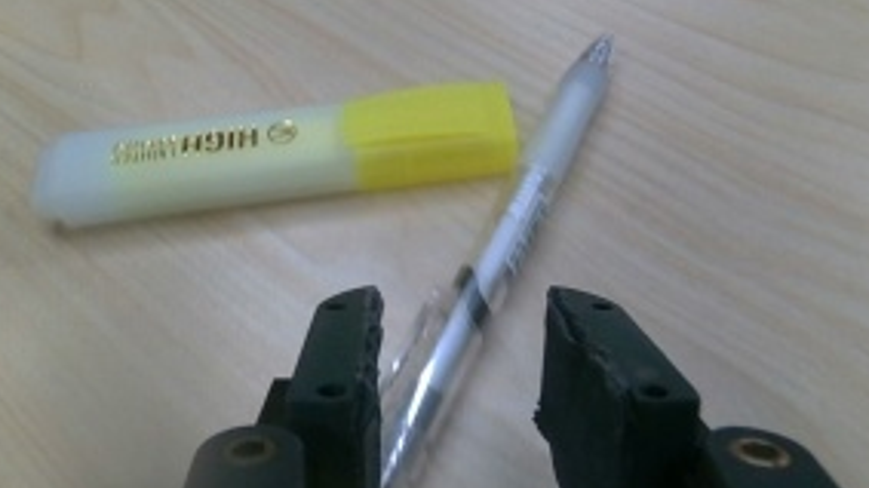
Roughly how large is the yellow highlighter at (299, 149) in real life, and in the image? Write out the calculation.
Real span ≈ 11.7 cm
Edge pixels: (35, 182), (514, 124)
Span in the image = √((514 − 35)² + (182 − 124)²) = 482 px
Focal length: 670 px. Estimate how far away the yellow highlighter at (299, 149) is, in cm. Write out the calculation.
Depth = focal length × real span / span in the image = 670 × 11.7 / 482 = 16.3 cm
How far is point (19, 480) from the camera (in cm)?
14.1
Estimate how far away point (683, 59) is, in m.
0.183
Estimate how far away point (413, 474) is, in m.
0.129
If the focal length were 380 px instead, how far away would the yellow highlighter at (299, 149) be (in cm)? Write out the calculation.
Depth = focal length × real span / span in the image = 380 × 11.7 / 482 = 9.2 cm
